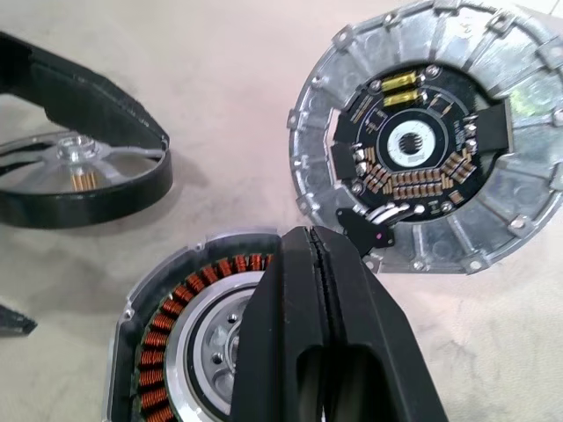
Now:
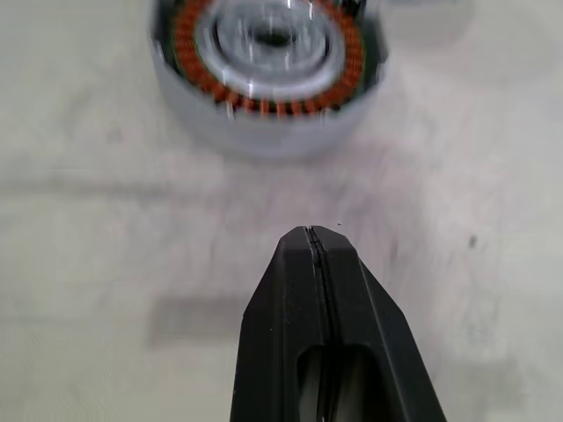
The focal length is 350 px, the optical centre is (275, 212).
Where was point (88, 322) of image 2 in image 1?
out of view
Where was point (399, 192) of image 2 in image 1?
out of view
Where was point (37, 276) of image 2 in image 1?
out of view
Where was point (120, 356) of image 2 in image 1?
out of view
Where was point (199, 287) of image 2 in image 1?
out of view
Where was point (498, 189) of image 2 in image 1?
out of view
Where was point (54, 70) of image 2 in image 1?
out of view
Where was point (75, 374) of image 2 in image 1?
out of view
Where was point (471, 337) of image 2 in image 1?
out of view
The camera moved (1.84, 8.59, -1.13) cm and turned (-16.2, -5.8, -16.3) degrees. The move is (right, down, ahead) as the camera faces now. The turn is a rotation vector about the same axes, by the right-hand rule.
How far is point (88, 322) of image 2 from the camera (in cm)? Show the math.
Match in image 1: out of view, so can't triangulate
Depth ≈ 11.1 cm
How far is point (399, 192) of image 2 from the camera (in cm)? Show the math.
Match in image 1: out of view, so can't triangulate
Depth ≈ 14.7 cm
